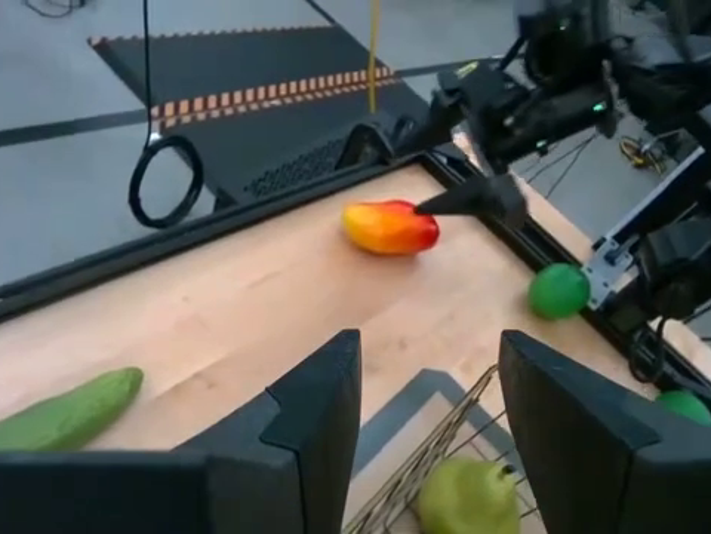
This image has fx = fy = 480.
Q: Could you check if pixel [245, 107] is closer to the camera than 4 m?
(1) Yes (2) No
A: 1
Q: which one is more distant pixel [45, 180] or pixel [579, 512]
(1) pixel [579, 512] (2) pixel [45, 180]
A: 2
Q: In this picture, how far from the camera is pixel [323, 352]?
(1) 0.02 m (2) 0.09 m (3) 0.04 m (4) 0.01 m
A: 2
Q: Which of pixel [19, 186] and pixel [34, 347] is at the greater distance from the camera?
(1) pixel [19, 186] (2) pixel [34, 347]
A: 1
